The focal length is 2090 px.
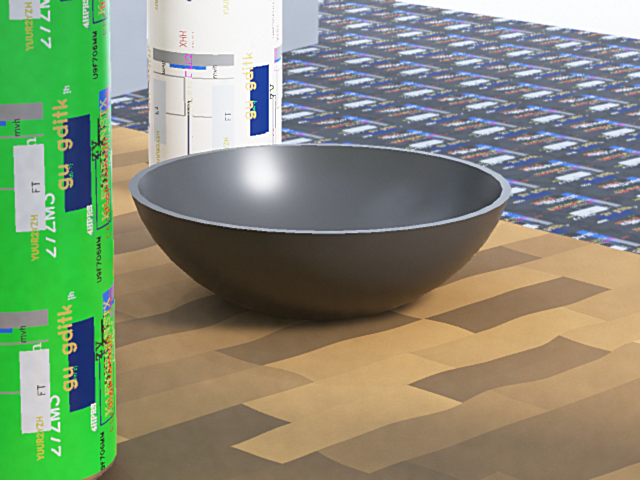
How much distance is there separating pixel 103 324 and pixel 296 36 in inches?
208.73

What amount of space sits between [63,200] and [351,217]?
0.250 metres

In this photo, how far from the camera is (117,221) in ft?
2.620

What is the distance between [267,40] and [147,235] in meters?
0.095

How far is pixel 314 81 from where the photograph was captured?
5.341 meters

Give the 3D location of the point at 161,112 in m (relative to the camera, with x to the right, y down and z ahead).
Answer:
(-0.062, -0.050, 0.820)

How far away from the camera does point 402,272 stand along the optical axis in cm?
65.2

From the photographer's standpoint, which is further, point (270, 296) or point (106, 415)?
point (270, 296)

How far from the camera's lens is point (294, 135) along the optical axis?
4.710 metres

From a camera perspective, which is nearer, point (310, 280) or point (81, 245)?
point (81, 245)

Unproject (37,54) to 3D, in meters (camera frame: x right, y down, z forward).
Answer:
(-0.067, -0.044, 0.495)

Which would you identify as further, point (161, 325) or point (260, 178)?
point (260, 178)

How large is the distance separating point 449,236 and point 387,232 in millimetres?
24

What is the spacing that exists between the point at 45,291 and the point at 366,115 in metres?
4.437

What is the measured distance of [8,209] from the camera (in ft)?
1.646

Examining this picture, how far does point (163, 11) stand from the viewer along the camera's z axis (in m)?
0.808

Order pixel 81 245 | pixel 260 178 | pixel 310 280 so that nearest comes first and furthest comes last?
pixel 81 245 < pixel 310 280 < pixel 260 178

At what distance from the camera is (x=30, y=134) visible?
1.636ft

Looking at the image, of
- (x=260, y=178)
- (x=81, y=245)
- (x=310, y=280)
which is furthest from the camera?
(x=260, y=178)

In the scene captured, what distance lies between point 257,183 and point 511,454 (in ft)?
0.701

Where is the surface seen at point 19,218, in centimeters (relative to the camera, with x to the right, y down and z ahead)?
(-7.2, -0.5, 50.3)

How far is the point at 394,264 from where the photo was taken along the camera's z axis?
64.8 centimetres

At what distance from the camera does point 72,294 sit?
1.689 ft
